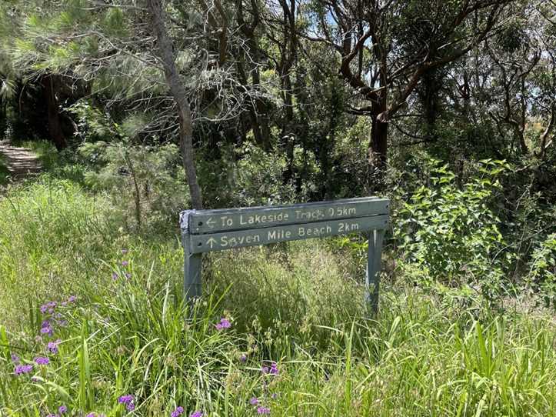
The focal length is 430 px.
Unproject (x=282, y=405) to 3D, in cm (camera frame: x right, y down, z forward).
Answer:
(2, 80, 175)

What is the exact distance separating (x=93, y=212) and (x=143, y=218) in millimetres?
556

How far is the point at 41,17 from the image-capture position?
343 centimetres

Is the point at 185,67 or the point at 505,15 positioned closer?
the point at 185,67

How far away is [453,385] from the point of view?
6.09 feet

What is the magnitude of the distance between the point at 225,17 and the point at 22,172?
7574 millimetres

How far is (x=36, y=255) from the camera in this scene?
3.84 metres

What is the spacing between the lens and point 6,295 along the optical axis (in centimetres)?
293

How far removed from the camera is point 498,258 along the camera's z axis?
457 cm

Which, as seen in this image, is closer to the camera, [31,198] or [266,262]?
[266,262]

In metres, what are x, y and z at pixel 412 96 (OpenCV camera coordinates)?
(2.75, -2.29, 8.72)

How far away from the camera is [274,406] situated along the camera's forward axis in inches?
68.6

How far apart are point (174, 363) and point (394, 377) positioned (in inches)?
38.0

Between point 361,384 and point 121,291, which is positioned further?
point 121,291

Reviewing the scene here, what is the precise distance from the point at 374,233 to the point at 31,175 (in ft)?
30.4

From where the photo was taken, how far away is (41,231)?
14.1 ft

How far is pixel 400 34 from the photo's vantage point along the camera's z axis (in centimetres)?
730

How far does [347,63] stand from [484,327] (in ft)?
18.6

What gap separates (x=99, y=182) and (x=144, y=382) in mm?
3927

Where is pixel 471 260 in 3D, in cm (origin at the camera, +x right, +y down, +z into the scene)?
(139, 37, 305)

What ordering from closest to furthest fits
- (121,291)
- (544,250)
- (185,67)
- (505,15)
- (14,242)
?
(121,291)
(544,250)
(14,242)
(185,67)
(505,15)

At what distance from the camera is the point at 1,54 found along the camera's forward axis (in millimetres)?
4943

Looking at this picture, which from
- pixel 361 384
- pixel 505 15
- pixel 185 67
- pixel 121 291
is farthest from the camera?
pixel 505 15
